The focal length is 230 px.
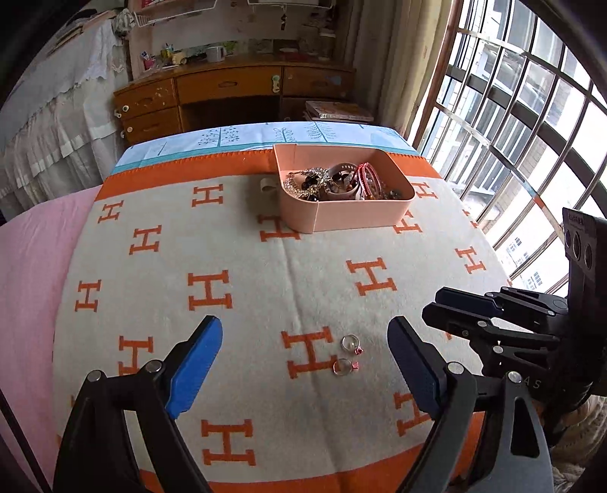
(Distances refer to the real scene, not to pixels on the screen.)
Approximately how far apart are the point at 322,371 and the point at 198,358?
0.437 ft

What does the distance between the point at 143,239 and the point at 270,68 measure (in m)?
0.96

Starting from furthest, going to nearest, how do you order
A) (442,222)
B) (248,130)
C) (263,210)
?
(248,130) → (442,222) → (263,210)

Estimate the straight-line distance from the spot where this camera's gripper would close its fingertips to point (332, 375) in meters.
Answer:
0.09

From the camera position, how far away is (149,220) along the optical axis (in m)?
0.27

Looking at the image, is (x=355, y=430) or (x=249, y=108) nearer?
(x=355, y=430)

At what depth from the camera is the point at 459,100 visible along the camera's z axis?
22.56 inches

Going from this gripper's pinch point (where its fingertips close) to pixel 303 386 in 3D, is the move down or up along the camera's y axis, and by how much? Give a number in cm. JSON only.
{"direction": "down", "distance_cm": 7.6}

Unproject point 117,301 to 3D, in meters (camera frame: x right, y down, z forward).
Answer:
(-0.207, 0.050, 0.197)

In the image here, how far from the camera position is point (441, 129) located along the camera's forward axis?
0.72 m

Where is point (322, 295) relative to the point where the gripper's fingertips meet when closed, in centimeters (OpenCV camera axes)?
(2.1, 0.4, 9.8)

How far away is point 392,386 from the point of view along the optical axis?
18.0cm

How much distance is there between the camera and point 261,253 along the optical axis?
0.25 meters

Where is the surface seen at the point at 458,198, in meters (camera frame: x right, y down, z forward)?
(0.294, -0.110, 0.359)

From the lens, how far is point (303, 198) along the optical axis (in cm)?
28.4

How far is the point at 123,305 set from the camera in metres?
0.20

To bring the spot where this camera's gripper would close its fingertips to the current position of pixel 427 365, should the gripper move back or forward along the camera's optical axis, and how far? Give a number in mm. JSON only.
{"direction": "back", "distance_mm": 59}

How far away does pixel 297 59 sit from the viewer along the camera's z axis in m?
0.81

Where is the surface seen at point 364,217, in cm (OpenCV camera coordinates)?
(7.4, -4.7, 26.8)

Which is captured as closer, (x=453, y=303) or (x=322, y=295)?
(x=453, y=303)

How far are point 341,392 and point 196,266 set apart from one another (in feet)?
0.63

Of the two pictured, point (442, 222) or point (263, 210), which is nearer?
point (263, 210)

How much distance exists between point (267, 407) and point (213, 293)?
120mm

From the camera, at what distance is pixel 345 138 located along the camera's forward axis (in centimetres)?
43.3

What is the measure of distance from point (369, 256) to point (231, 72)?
102.1 cm

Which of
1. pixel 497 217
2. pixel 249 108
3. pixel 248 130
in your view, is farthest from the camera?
pixel 497 217

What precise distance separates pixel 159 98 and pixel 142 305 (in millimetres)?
1079
